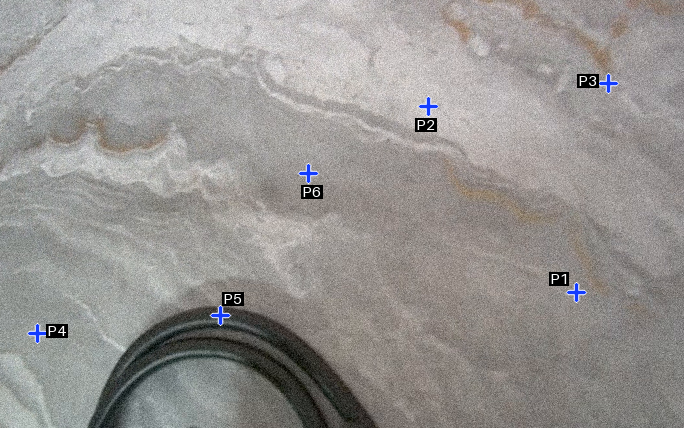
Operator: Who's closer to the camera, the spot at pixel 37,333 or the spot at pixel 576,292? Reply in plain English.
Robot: The spot at pixel 576,292 is nearer the lens.
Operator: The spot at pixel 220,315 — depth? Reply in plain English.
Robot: 0.112 metres.
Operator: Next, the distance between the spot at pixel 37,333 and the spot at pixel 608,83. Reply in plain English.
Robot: 0.168 metres
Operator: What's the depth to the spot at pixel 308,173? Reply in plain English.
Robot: It's about 0.118 metres away.
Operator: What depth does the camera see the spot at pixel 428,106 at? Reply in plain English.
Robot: Somewhere near 0.116 metres.
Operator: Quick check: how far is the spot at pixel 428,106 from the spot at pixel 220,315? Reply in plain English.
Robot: Straight line: 0.074 metres.
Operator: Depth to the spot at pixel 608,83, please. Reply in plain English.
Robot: About 0.109 metres.
